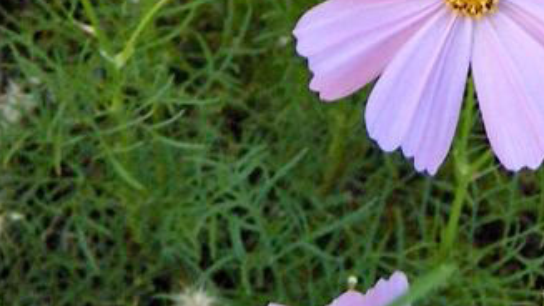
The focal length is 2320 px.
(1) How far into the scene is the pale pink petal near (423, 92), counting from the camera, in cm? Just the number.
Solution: 45.8
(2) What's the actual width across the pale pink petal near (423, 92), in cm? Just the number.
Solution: 1.7
